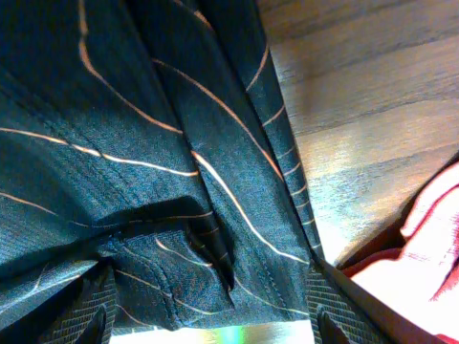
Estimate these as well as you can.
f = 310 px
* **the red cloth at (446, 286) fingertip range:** 3 in
